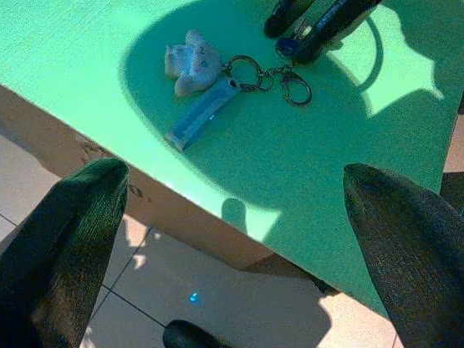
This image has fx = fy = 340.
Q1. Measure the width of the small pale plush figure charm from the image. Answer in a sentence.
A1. A gripper closing on the small pale plush figure charm needs an opening of about 36 millimeters.

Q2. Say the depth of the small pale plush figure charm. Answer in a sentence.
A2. The small pale plush figure charm sits 214 millimeters from the camera.

